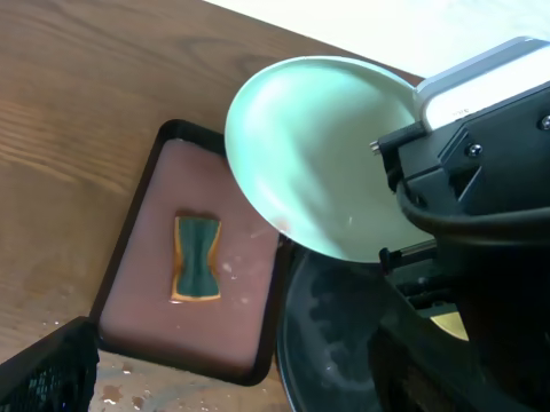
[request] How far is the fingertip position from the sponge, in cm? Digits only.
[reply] 33.1
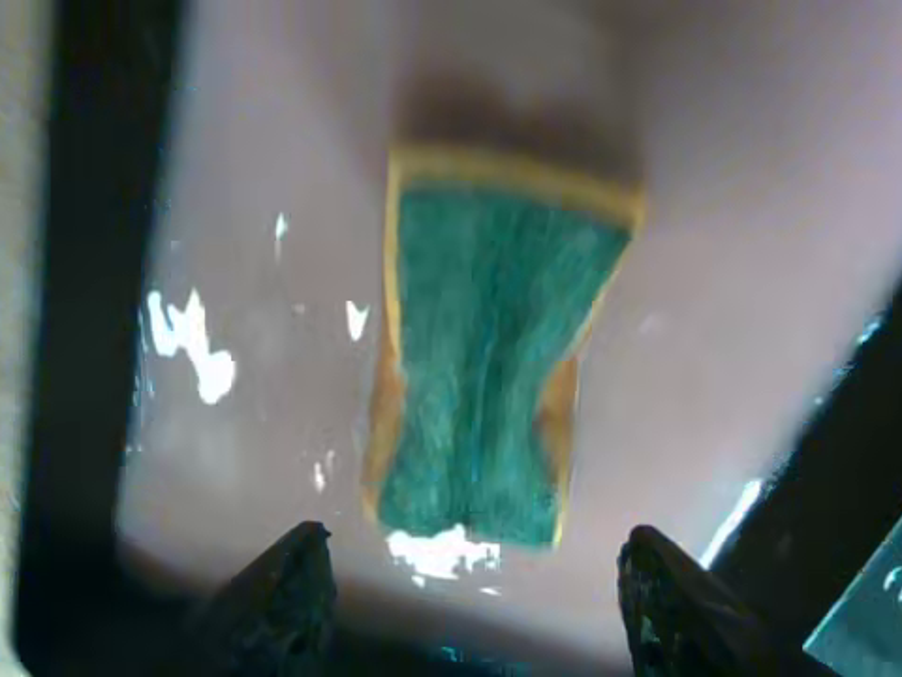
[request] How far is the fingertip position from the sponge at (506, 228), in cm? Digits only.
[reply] 5.5
